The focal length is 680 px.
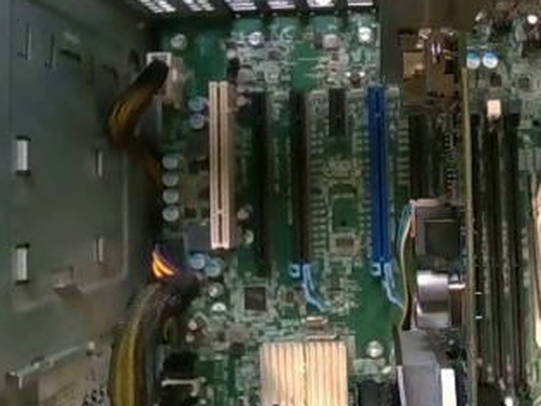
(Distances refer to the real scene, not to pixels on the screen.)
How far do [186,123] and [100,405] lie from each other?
14.4 cm

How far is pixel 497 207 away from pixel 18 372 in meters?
0.227

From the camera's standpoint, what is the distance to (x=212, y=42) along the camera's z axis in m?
0.370

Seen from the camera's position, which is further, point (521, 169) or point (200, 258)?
point (200, 258)

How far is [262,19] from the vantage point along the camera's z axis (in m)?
0.365

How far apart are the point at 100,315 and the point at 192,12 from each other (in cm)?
16.0

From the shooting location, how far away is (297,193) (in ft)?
1.176

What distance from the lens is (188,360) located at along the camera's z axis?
1.209 feet

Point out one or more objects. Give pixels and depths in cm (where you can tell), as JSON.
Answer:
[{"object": "motherboard", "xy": [326, 196], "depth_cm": 35.9}, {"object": "gpu", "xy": [428, 281]}]

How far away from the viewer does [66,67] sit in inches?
11.36

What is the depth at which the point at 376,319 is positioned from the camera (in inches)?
13.92

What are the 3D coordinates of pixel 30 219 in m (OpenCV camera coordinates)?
(-0.086, 0.005, 0.262)

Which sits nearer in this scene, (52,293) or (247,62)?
(52,293)

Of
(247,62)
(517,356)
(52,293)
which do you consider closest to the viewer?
(52,293)

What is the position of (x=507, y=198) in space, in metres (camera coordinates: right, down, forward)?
(0.122, -0.002, 0.338)

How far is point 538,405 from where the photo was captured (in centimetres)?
33.8

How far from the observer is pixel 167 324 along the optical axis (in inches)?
13.25

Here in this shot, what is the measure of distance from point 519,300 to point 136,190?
8.00 inches
